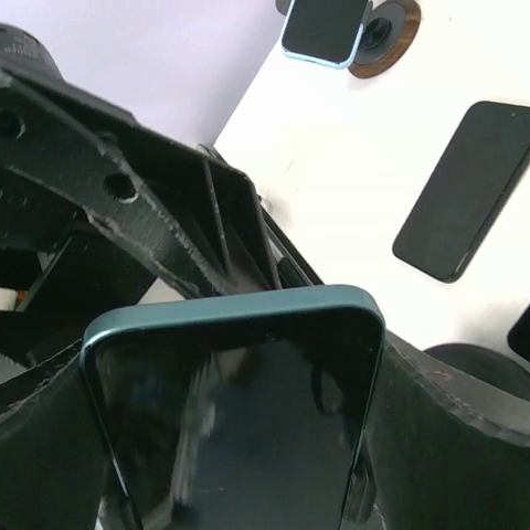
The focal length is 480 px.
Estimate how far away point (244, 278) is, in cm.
16.7
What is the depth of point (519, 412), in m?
0.079
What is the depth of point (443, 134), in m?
0.428
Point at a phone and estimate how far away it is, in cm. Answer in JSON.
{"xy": [487, 155], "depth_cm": 38.2}
